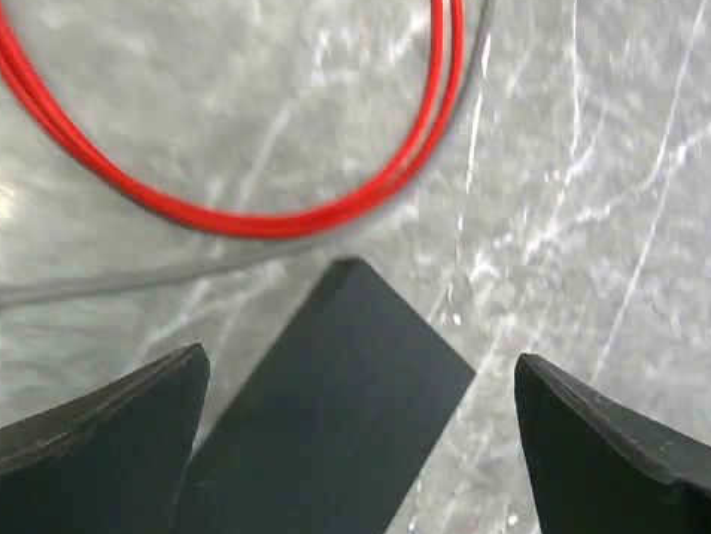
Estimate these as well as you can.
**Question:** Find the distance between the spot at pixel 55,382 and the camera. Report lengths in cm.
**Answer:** Close to 23.2 cm.

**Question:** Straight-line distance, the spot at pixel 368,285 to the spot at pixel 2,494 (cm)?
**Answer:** Somewhere around 21.6 cm.

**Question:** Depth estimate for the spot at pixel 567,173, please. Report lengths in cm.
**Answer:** Its depth is about 39.9 cm.

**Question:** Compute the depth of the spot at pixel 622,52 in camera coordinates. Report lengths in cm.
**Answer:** About 43.5 cm.

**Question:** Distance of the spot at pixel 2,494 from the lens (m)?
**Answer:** Estimated at 0.072 m.

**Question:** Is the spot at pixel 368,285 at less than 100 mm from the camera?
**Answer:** No.

